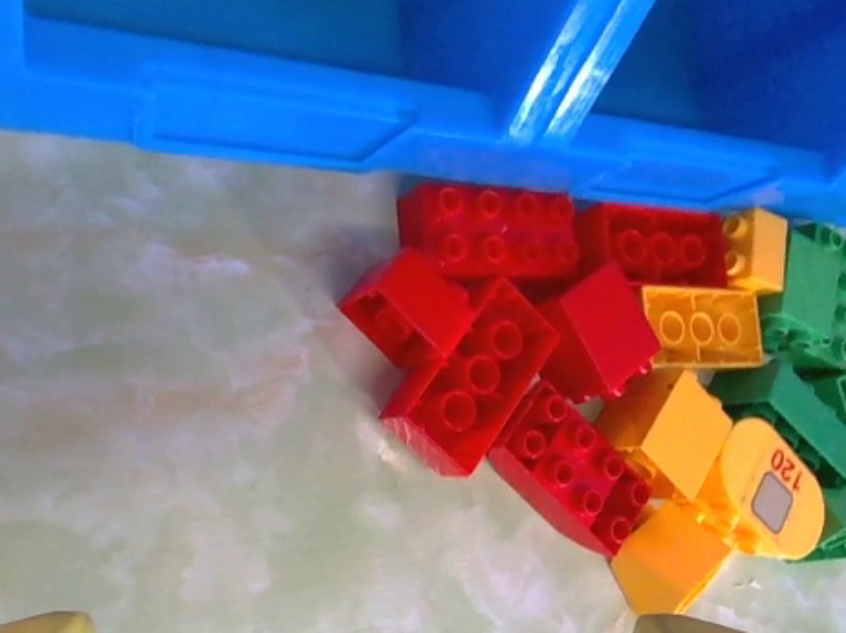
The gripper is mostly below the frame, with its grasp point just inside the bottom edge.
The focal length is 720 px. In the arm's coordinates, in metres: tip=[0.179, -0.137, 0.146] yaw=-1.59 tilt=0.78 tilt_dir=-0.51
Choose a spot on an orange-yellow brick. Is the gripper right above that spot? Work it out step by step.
Orange-yellow brick: at (705, 326)
Where the gripper would land: (174, 541)
Error right in the picture: about 0.203 m
Error up in the picture: about 0.084 m
Picture right, in the arm's axes = (cos(yaw), sin(yaw)) = (cos(-1.59), sin(-1.59)) = (-0.019, -1.000)
Picture up, in the arm's axes = (-sin(yaw), cos(yaw)) = (1.000, -0.019)
Move = error right * picture right + error up * picture up = 0.203 * (-0.019, -1.000) + 0.084 * (1.000, -0.019) = (0.080, -0.205) m
Target = tip + move = (0.179, -0.137) + (0.080, -0.205) = (0.259, -0.342) m
Distance to move = sqrt(0.080^2 + (-0.205)^2) = 0.220 m
Lined up (within 0.02 m)? 0.220 >= 0.02, so no
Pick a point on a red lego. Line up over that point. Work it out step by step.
Red lego: at (453, 407)
Where the gripper would land: (174, 541)
Error right in the picture: about 0.086 m
Error up in the picture: about 0.044 m
Picture right, in the arm's axes = (cos(yaw), sin(yaw)) = (cos(-1.59), sin(-1.59)) = (-0.019, -1.000)
Picture up, in the arm's axes = (-sin(yaw), cos(yaw)) = (1.000, -0.019)
Move = error right * picture right + error up * picture up = 0.086 * (-0.019, -1.000) + 0.044 * (1.000, -0.019) = (0.042, -0.087) m
Target = tip + move = (0.179, -0.137) + (0.042, -0.087) = (0.221, -0.224) m
Distance to move = sqrt(0.042^2 + (-0.087)^2) = 0.097 m
Lined up before the move (within 0.02 m)? 0.097 >= 0.02, so no
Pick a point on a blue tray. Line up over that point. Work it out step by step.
Blue tray: at (676, 74)
Where the gripper would land: (174, 541)
Error right in the picture: about 0.211 m
Error up in the picture: about 0.204 m
Picture right, in the arm's axes = (cos(yaw), sin(yaw)) = (cos(-1.59), sin(-1.59)) = (-0.019, -1.000)
Picture up, in the arm's axes = (-sin(yaw), cos(yaw)) = (1.000, -0.019)
Move = error right * picture right + error up * picture up = 0.211 * (-0.019, -1.000) + 0.204 * (1.000, -0.019) = (0.200, -0.215) m
Target = tip + move = (0.179, -0.137) + (0.200, -0.215) = (0.379, -0.352) m
Distance to move = sqrt(0.200^2 + (-0.215)^2) = 0.294 m
Lined up before the move (within 0.02 m)? 0.294 >= 0.02, so no
